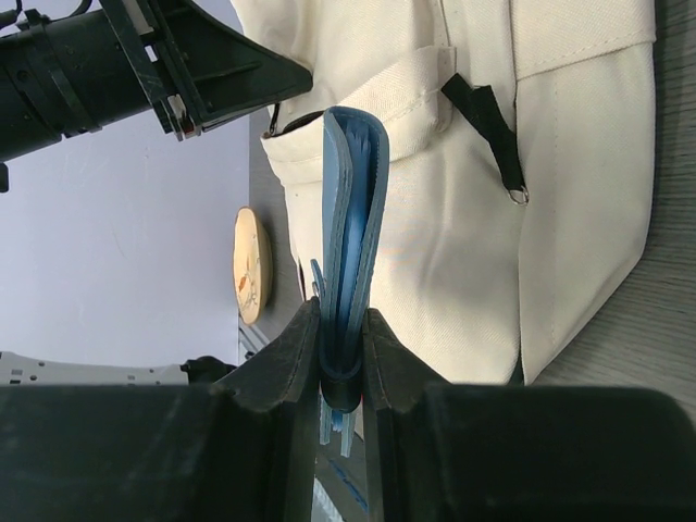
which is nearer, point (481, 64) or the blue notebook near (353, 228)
the blue notebook near (353, 228)
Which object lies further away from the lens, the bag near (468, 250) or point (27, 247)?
point (27, 247)
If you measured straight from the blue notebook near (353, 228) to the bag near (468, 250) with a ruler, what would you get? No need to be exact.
12 centimetres
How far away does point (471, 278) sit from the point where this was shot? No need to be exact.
21 centimetres
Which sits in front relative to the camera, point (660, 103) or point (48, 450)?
point (48, 450)
